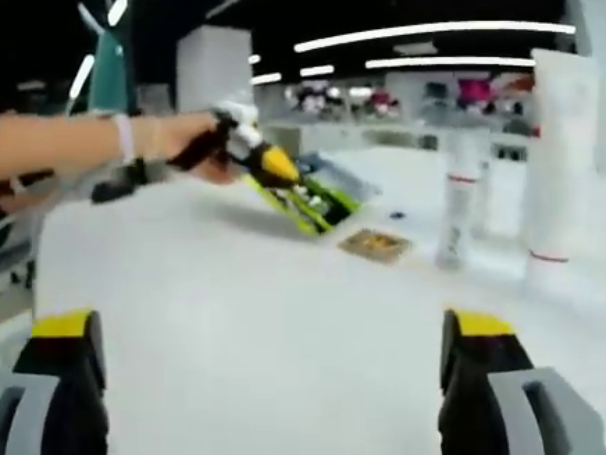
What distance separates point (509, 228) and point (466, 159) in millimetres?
180

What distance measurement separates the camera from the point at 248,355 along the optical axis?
0.165m

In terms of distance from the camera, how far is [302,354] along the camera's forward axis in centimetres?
16.8

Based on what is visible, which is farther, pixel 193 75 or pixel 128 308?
pixel 193 75

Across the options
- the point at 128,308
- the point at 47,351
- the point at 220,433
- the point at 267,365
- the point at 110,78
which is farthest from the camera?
the point at 110,78

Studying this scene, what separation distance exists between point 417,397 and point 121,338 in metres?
0.184

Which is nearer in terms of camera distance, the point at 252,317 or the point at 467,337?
the point at 467,337

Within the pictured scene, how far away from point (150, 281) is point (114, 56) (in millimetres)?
832

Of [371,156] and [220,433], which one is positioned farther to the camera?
[371,156]

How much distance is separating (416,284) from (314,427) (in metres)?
0.151

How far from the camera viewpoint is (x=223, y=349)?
0.168m

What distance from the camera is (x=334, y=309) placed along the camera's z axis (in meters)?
0.209

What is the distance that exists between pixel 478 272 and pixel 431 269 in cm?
4.7

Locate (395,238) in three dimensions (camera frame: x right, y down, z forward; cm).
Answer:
(10.2, 1.4, 31.8)

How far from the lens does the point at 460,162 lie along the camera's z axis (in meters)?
0.215

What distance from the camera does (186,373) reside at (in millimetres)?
146

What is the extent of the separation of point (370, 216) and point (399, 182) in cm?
21.1

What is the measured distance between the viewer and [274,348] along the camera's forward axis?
17.2cm

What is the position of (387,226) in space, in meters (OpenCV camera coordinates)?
(0.104, 0.000, 0.356)

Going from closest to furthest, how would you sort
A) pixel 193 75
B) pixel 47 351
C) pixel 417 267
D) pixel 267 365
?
pixel 47 351 → pixel 267 365 → pixel 417 267 → pixel 193 75

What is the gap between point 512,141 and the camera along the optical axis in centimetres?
195.1

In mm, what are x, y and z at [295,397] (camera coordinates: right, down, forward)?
(-2, 89, 137)

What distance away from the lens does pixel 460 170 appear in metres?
0.215
